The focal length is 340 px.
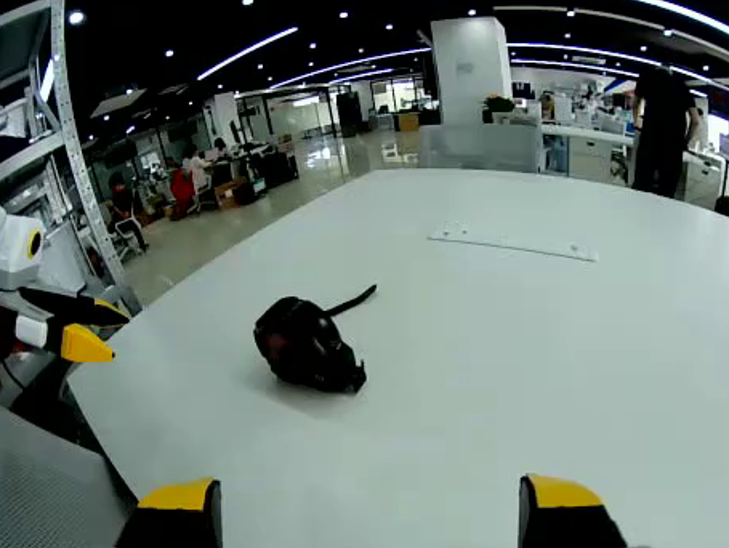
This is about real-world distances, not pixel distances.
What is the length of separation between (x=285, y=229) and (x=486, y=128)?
78.7cm

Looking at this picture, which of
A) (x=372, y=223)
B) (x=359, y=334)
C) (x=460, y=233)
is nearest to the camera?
(x=359, y=334)

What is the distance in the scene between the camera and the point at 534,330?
34.2cm

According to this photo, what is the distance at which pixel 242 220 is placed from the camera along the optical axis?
3618 millimetres

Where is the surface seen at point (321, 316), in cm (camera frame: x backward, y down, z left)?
(-30.8, 3.9, 4.0)

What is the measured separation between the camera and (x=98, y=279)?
3.112 feet

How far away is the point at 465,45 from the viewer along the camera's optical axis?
405.2 cm

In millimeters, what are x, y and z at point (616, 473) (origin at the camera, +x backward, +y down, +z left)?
(-174, 147, -197)

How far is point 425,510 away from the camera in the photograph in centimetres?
19.4

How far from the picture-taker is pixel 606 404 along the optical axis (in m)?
0.234

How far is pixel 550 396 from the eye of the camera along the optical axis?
0.260 metres

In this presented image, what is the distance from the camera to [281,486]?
0.751ft

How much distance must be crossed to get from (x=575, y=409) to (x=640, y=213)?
67.9cm

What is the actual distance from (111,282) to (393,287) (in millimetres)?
963

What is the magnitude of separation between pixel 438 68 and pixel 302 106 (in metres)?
2.432

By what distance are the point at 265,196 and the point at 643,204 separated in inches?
172.39

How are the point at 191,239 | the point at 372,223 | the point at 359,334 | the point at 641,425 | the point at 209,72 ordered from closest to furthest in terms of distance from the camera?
the point at 641,425
the point at 359,334
the point at 372,223
the point at 191,239
the point at 209,72

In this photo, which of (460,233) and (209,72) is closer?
(460,233)

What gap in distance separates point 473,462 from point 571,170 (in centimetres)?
318.0

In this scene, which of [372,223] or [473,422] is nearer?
[473,422]

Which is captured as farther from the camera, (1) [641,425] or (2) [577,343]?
(2) [577,343]

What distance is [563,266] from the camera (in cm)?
45.1

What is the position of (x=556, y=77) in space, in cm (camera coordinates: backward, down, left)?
(-454.5, -362.1, -328.4)
